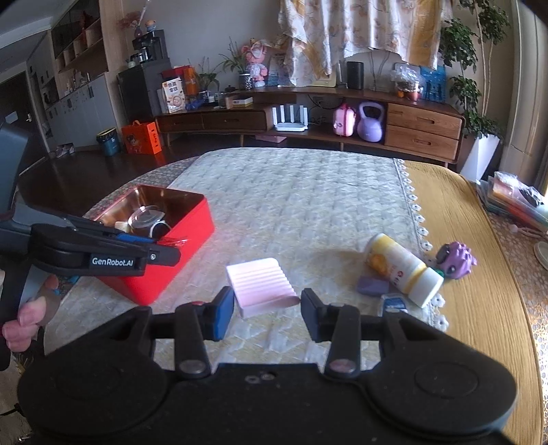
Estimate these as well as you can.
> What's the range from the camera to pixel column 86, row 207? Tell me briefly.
Estimated at 1.6 m.
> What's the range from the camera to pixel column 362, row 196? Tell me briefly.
Estimated at 0.5 m.
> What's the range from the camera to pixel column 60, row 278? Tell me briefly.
Estimated at 0.4 m.
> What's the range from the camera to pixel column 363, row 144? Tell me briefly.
Estimated at 1.5 m.
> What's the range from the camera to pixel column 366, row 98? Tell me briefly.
Estimated at 1.4 m.
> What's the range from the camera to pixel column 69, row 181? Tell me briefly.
Estimated at 2.1 m.
